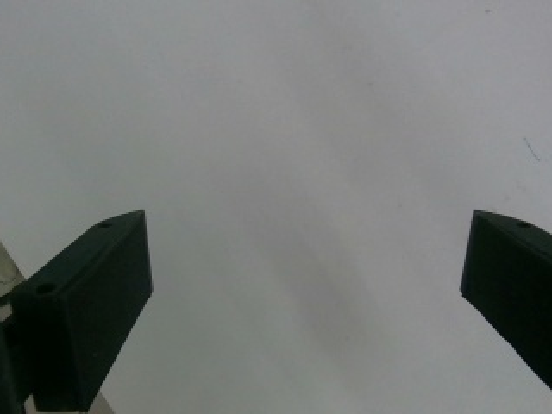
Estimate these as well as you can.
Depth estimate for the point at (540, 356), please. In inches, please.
3.0
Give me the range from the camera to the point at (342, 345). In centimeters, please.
18.4
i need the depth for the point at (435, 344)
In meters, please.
0.184
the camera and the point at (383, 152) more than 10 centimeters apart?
yes
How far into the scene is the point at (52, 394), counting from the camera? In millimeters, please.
64
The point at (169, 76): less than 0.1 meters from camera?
no
